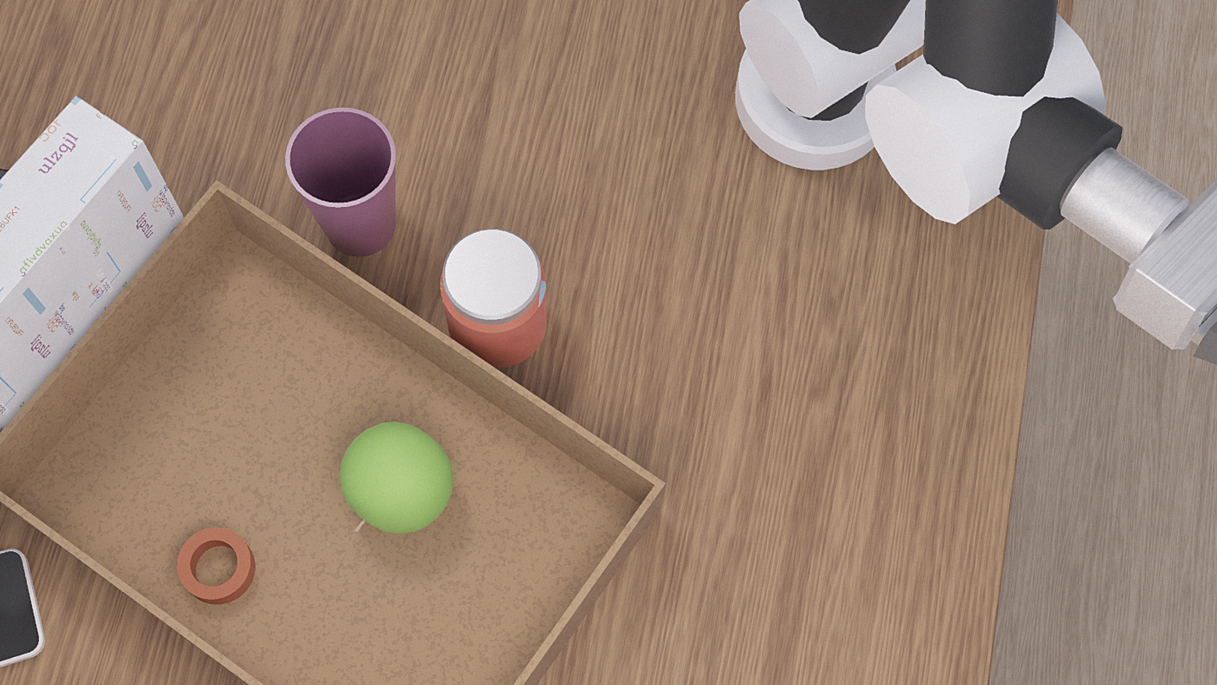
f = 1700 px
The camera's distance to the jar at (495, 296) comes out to 1.14 metres.
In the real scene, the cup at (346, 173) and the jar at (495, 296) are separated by 0.18 metres, point to point.
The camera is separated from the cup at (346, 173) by 1.24 metres.
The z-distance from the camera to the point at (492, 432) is 1.21 metres.
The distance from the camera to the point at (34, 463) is 1.18 metres.
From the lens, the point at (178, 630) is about 1.08 metres away.
